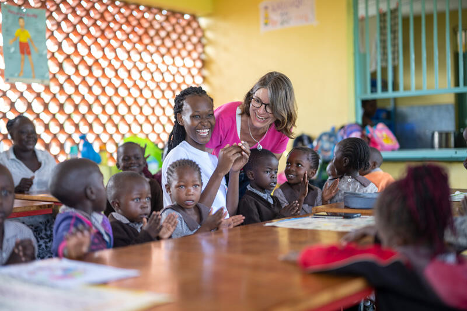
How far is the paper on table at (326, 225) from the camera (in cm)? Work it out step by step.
Endpoints: (264, 224), (373, 223)
Real size ≈ 32.8 cm
Apparent size = √((373 - 264)² + (224 - 223)²) = 109 px
Focal length ≈ 500 px
Distance from the camera = focal length × real size / apparent size = 500 × 32.8 / 109 = 150.5 cm
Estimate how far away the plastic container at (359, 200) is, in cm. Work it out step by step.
Endpoints: (343, 200), (376, 201)
Real size ≈ 11.9 cm
Apparent size = √((376 - 343)² + (201 - 200)²) = 33 px
Distance from the camera = focal length × real size / apparent size = 500 × 11.9 / 33 = 180.3 cm
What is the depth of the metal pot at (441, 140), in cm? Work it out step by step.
Endpoints: (431, 139), (454, 139)
Real size ≈ 22.4 cm
Apparent size = 454 - 431 = 23 px
Distance from the camera = focal length × real size / apparent size = 500 × 22.4 / 23 = 487.0 cm
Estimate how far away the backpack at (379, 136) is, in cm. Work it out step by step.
Endpoints: (365, 127), (399, 148)
Real size ≈ 35.4 cm
Apparent size = √((399 - 365)² + (148 - 127)²) = 40 px
Distance from the camera = focal length × real size / apparent size = 500 × 35.4 / 40 = 442.5 cm
